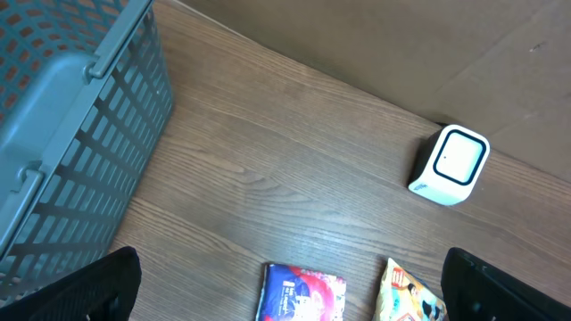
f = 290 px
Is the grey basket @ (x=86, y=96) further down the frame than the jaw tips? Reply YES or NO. NO.
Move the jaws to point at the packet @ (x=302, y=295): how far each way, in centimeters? Slide 2.3 centimetres right and 28.6 centimetres down.
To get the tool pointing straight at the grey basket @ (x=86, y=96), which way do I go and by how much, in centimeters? It needs 17.3 centimetres left and 1.3 centimetres up.
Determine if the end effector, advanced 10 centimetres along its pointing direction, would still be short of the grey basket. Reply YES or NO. YES
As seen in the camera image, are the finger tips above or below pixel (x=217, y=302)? The finger tips appear above pixel (x=217, y=302) in the camera image.
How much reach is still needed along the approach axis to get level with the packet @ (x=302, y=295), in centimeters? 21.9 centimetres in the pointing direction.
